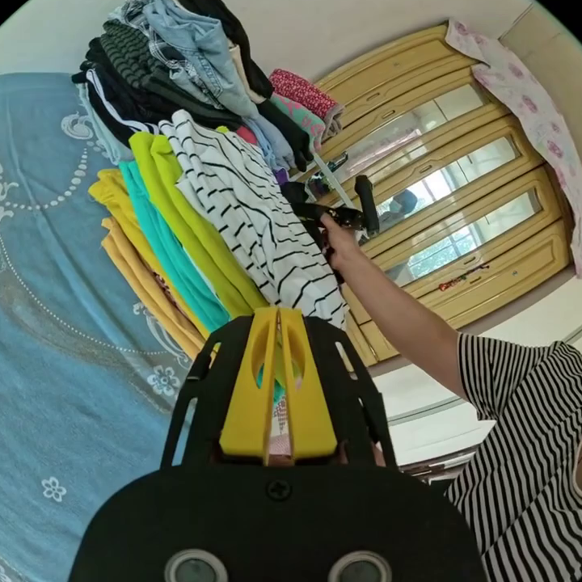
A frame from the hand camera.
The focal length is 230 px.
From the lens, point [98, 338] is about 230 millimetres away.
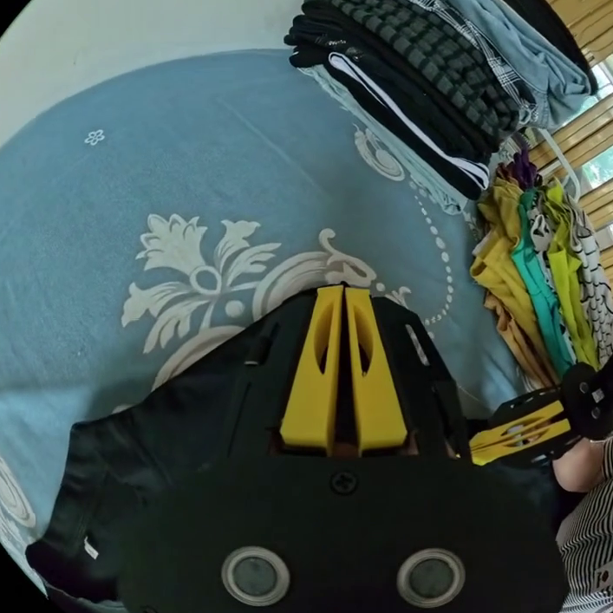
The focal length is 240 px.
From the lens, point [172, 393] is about 164 millimetres away.
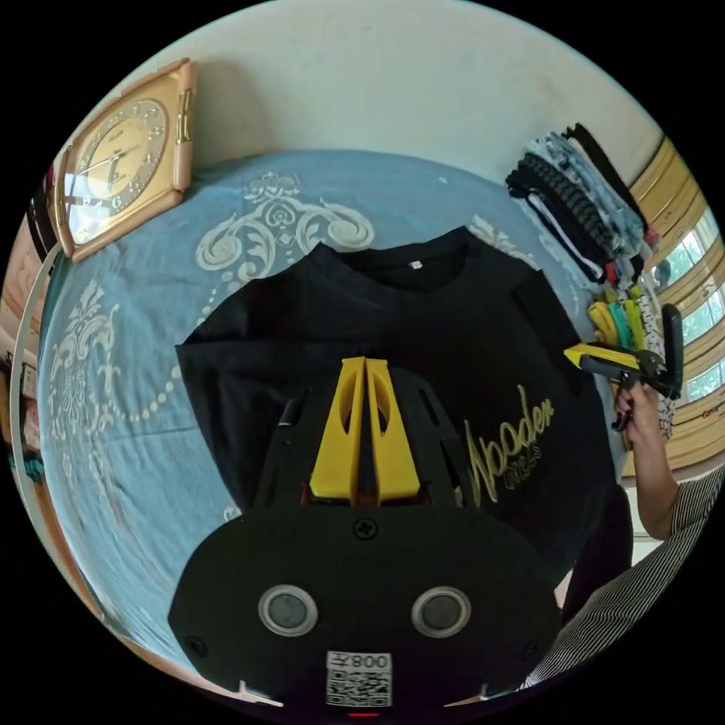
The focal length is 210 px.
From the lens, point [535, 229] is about 520 millimetres away.
